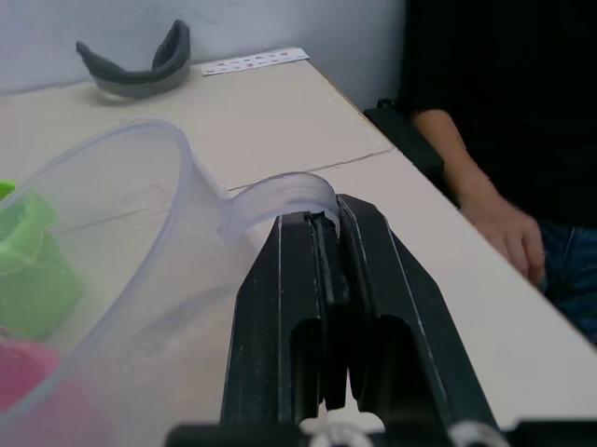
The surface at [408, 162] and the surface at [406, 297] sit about 418 mm from each other.
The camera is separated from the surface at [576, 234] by 603 mm.
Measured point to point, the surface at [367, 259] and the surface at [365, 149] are 404 mm apart.
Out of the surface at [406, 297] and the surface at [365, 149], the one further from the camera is the surface at [365, 149].
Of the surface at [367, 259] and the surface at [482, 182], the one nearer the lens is the surface at [367, 259].
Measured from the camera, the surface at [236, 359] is 57 mm away.
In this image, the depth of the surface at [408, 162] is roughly 453 mm.
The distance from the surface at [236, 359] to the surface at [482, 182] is 606 mm.
